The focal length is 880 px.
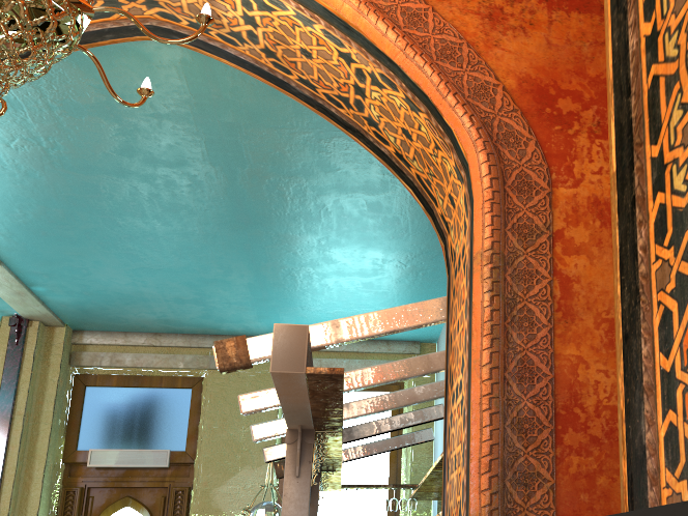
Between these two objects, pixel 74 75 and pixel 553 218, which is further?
pixel 74 75

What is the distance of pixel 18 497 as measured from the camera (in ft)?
35.6

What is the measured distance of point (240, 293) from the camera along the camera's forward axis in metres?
10.2

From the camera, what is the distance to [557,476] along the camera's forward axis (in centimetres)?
359

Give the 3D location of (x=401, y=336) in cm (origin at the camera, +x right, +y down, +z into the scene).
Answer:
(77, 102, 1157)

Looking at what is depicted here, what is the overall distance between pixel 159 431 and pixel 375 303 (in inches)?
131

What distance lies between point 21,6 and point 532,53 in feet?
7.39

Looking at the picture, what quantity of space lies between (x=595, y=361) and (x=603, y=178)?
902 millimetres

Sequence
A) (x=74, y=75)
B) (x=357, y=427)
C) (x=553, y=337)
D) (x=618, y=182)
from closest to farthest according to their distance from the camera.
(x=618, y=182) → (x=553, y=337) → (x=74, y=75) → (x=357, y=427)

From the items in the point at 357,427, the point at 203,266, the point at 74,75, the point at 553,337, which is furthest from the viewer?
the point at 203,266

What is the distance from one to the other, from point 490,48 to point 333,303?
248 inches

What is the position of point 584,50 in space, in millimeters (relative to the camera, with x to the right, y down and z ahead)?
(1173, -1040, 4334)

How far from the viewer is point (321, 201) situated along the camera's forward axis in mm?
7769

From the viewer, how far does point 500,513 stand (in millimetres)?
3499

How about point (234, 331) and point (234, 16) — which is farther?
point (234, 331)

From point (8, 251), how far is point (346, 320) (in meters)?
5.22

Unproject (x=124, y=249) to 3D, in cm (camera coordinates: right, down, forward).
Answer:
(-201, -6, 909)

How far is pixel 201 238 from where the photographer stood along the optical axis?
8.73 metres

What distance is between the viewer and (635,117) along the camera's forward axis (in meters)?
1.66

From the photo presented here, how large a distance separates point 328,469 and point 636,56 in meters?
6.91

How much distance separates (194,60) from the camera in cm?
592

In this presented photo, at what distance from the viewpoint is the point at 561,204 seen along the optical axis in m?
4.04
